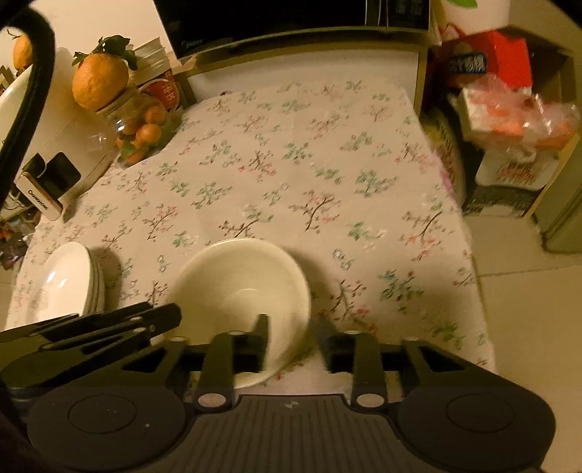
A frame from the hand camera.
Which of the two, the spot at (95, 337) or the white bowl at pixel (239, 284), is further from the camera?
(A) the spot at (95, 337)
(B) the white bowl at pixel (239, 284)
B
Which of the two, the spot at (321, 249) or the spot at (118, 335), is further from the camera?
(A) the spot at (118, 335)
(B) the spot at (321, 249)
B
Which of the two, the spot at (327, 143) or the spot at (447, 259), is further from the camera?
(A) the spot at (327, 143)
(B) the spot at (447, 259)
A
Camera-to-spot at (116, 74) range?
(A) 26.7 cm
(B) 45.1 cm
A
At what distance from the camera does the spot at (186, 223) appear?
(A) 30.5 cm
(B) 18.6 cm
A
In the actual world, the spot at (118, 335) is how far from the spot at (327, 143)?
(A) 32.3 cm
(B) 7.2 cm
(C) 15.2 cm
A
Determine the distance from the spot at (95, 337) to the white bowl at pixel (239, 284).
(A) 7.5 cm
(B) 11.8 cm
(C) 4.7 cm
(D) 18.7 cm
B
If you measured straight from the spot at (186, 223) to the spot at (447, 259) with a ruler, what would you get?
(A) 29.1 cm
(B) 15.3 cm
A
